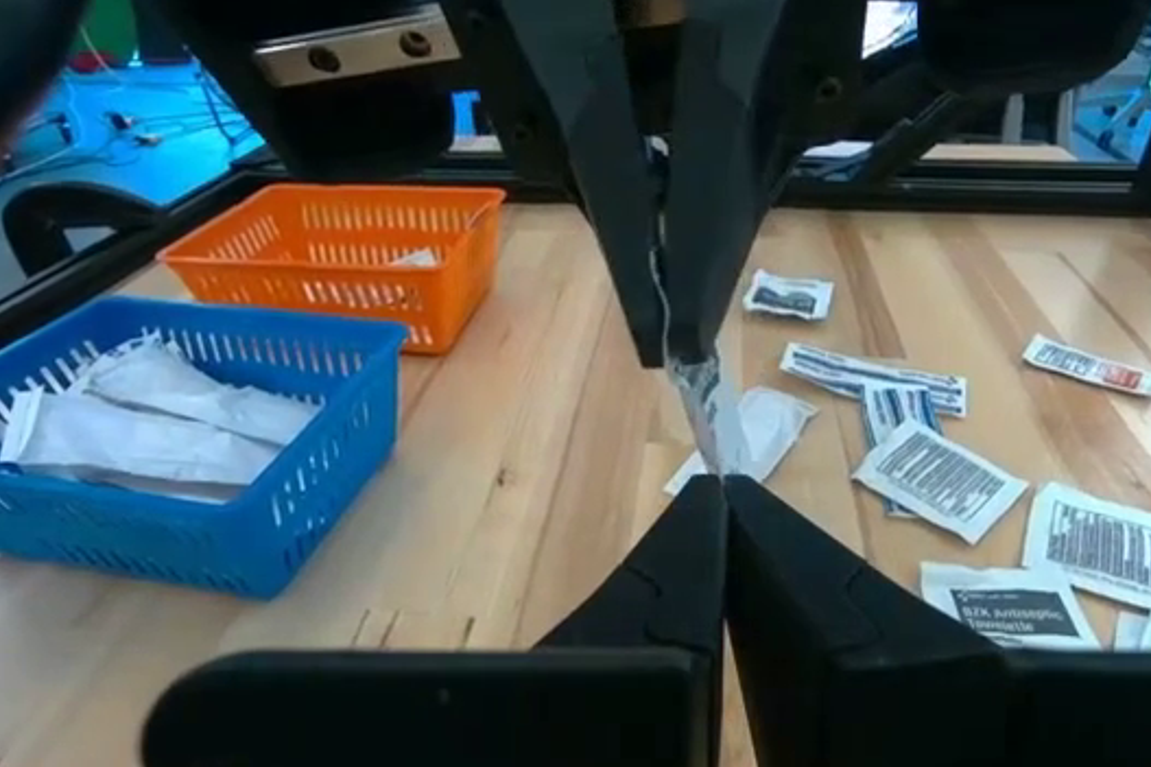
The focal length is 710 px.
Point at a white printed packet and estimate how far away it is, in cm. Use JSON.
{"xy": [920, 468], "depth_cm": 30.4}
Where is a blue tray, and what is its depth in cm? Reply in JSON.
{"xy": [230, 547], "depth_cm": 22.7}
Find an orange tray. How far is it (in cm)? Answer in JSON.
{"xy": [405, 269], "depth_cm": 35.0}
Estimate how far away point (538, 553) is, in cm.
27.1
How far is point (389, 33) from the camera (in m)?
0.132
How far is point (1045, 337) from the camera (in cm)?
39.9
